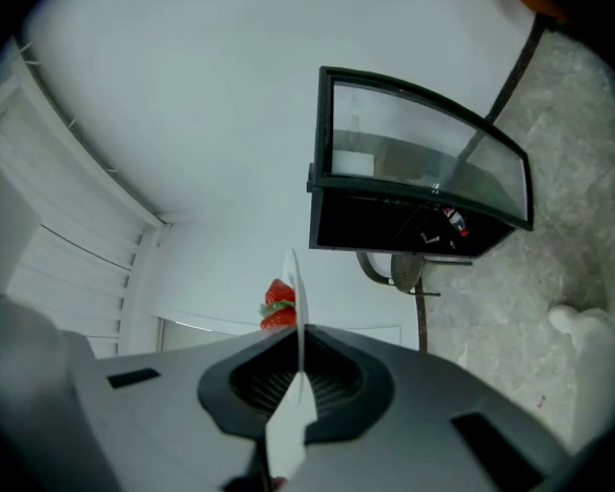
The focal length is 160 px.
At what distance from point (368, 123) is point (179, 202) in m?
1.640

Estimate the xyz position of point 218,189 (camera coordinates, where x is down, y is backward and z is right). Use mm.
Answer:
(-448, -1120, -710)

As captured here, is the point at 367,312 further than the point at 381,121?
Yes

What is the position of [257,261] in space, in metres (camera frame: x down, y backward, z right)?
(0.132, -1.320, -0.432)

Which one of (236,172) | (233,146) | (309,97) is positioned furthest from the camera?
(236,172)

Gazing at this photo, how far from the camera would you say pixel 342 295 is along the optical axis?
3.998 feet

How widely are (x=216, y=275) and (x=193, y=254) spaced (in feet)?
1.162

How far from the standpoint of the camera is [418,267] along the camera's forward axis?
32.29 inches

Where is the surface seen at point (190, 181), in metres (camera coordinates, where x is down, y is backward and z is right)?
(-0.508, -1.021, -0.914)

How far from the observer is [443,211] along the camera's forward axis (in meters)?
0.705

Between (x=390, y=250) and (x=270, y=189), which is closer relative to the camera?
(x=390, y=250)

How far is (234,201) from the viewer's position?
1244 mm

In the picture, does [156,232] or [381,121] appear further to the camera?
[156,232]

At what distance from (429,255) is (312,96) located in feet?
3.160

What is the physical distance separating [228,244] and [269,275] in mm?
505

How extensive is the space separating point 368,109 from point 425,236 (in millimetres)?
633

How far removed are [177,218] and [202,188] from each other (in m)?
0.639

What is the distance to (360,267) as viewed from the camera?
4.299 feet

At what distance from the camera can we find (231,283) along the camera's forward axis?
1.239m

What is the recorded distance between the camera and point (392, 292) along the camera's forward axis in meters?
1.222

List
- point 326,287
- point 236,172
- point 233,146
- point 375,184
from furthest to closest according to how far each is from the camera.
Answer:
point 326,287 > point 236,172 > point 233,146 > point 375,184

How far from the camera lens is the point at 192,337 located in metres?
1.184

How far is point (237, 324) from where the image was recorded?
110.9 cm
